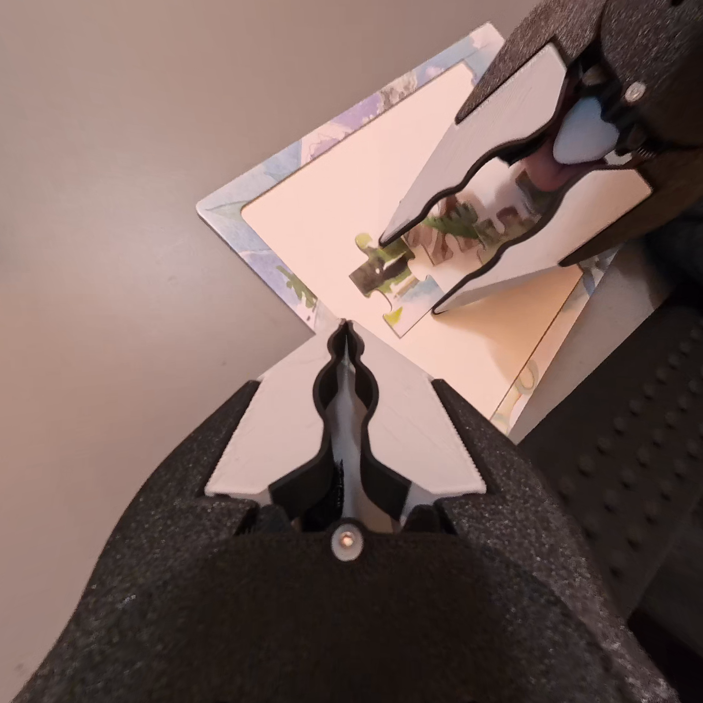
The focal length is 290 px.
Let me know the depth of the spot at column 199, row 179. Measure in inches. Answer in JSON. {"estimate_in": 5.9}
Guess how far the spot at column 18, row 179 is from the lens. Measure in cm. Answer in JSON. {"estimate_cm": 12.5}
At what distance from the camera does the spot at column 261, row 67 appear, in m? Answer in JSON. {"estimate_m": 0.172}
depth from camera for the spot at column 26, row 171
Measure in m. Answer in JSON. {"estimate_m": 0.127}
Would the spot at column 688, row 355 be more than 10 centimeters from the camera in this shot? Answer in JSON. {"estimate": true}
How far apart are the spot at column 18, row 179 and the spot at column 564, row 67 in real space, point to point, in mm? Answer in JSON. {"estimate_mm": 231}
